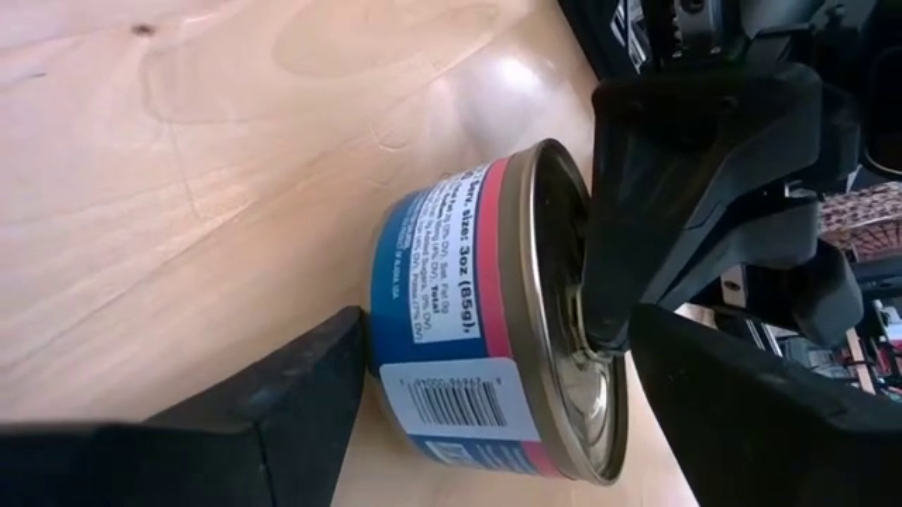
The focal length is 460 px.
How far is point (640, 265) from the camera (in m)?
0.118
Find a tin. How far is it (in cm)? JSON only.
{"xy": [505, 396], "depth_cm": 9.5}
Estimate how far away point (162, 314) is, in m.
0.087
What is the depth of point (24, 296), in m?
0.073
